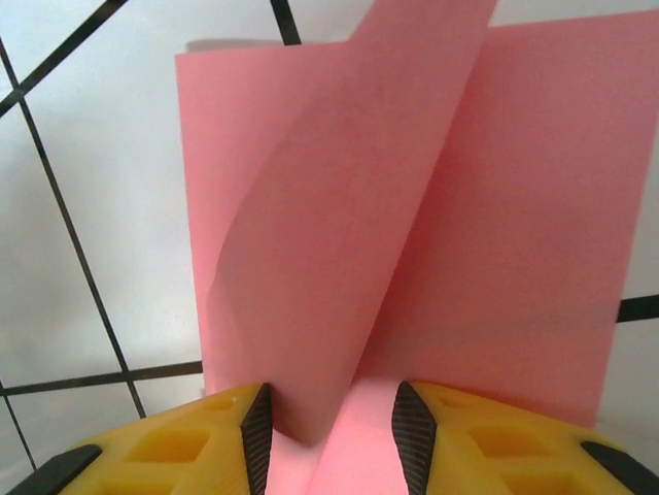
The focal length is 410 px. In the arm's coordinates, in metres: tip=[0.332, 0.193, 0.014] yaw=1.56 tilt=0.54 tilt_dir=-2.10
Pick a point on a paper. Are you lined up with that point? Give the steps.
Paper: at (310, 259)
Spot straight below the gripper: (353, 384)
Offset right in the image ≈ -0.008 m
Offset up in the image ≈ 0.031 m
Image right, in the arm's axes = (cos(yaw), sin(yaw)) = (cos(1.56), sin(1.56)) = (0.011, 1.000)
Image up, in the arm's axes = (-sin(yaw), cos(yaw)) = (-1.000, 0.011)
Move = offset right * image right + offset up * image up = -0.008 * (0.011, 1.000) + 0.031 * (-1.000, 0.011) = (-0.031, -0.008) m
Goal = tip + move = (0.332, 0.193) + (-0.031, -0.008) = (0.301, 0.185) m
Length of the move = sqrt((-0.031)^2 + (-0.008)^2) = 0.032 m
Lined up (within 0.02 m)? 0.032 >= 0.02, so no
